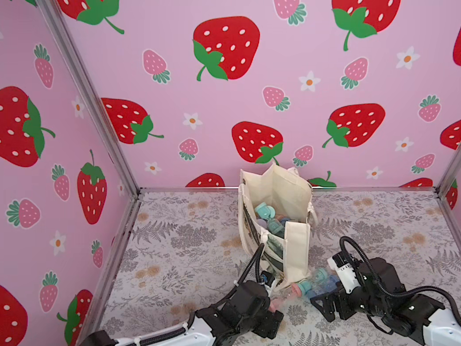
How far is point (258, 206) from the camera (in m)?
0.964
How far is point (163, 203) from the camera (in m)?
1.203
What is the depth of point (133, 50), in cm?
88.2
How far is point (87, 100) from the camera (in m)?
0.946
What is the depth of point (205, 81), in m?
0.937
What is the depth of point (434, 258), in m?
1.041
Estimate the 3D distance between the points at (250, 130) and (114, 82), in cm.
42.6
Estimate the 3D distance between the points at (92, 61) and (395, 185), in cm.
110.3
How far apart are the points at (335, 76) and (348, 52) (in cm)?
7.5
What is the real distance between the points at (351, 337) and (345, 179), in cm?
60.8
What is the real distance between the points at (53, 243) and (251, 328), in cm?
54.8
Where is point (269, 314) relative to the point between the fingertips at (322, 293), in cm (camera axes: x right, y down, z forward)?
-13.6, 3.7, -6.0
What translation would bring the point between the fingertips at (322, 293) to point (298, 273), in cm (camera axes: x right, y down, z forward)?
-4.9, -2.5, 16.2
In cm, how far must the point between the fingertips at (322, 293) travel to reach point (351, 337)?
17.4
